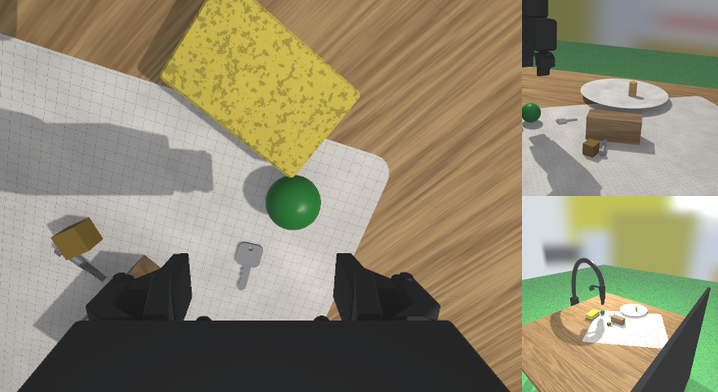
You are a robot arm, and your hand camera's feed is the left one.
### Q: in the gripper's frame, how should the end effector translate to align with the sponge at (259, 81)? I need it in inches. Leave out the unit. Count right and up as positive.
-0.1, 3.4

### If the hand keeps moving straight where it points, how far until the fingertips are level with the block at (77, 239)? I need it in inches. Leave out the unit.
4.0

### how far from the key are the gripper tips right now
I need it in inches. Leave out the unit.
5.3

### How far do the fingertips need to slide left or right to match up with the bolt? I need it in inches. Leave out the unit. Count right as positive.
-6.2

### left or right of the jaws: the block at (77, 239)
left

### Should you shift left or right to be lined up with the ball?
right

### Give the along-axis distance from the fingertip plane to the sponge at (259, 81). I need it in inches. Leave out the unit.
3.3

